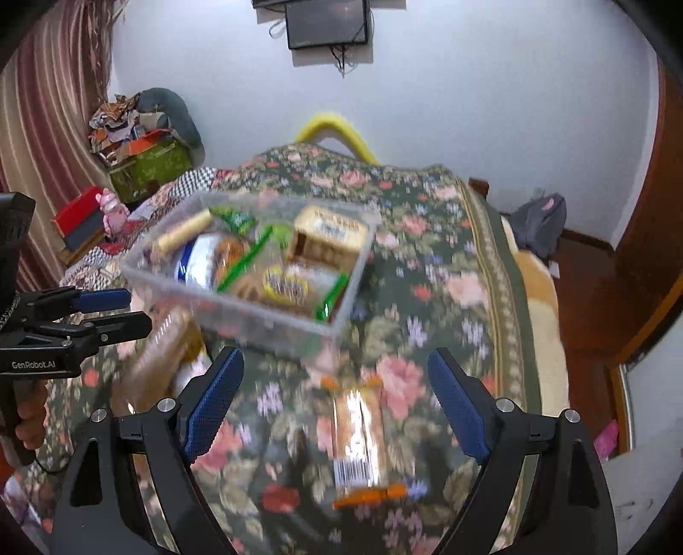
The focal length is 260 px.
how far away is the spot at pixel (475, 184) from the spot at pixel (451, 190)
Give it in mm. Format: JSON Answer: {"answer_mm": 327}
How far away from the viewer does the orange-ended snack packet sit (mm)? Format: JSON Answer: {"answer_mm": 158}
What distance separates the floral bedspread @ (431, 256) from the camera (mm)? Format: JSON Answer: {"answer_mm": 337}
